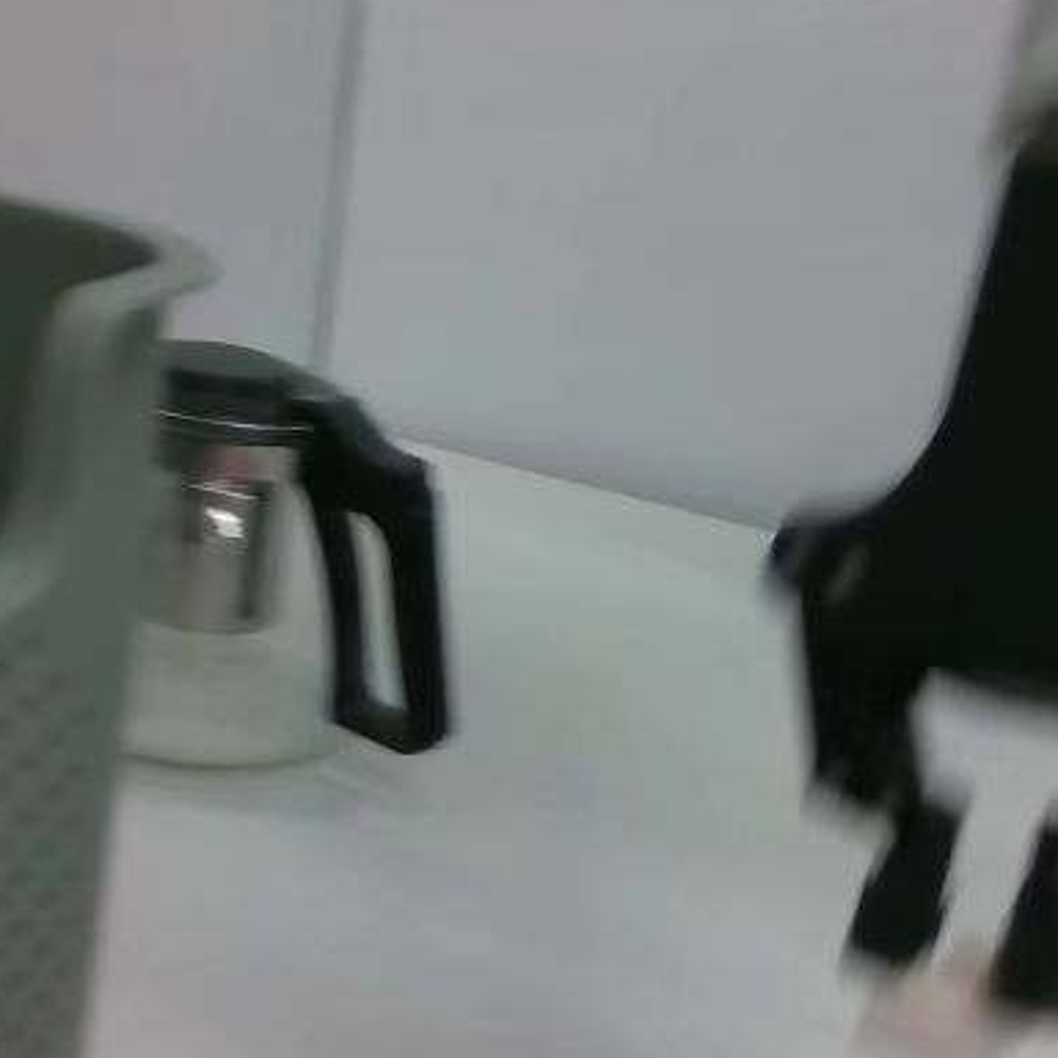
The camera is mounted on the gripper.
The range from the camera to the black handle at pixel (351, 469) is 50.0 centimeters.
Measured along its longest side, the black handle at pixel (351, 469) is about 11.0 centimeters.
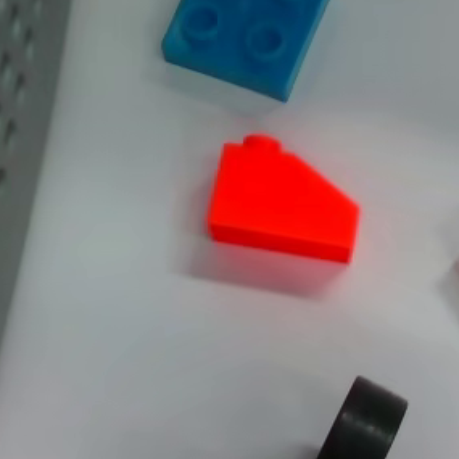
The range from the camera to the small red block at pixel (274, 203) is 21.0 centimeters.
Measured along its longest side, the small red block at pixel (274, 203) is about 3.1 centimeters.
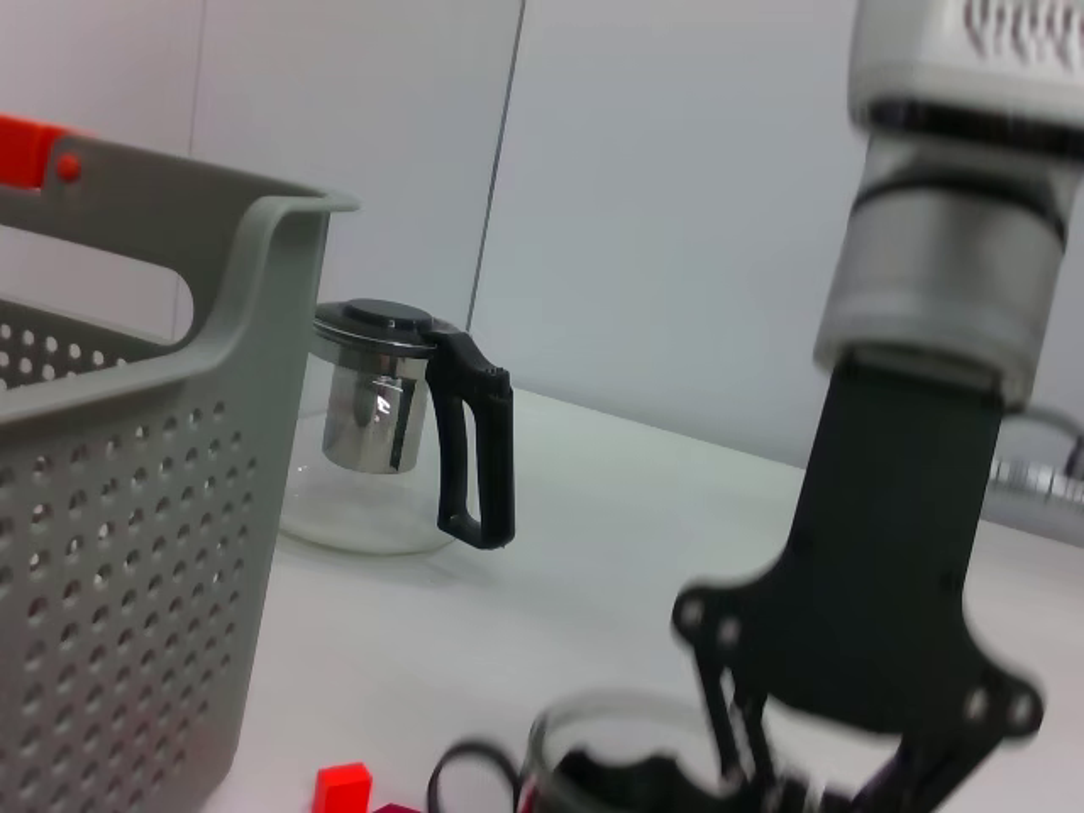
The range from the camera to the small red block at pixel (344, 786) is 33.4 centimeters.
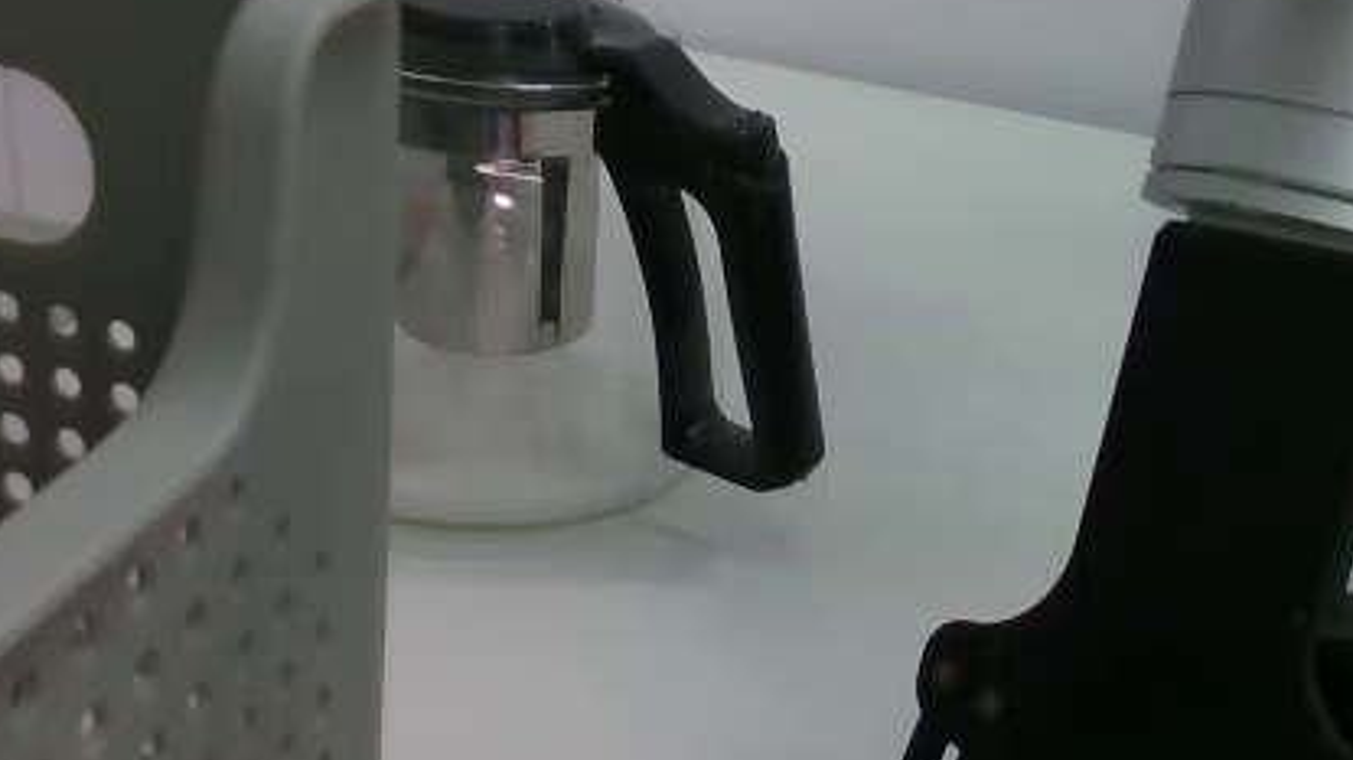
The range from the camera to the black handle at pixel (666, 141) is 46.0 centimeters.
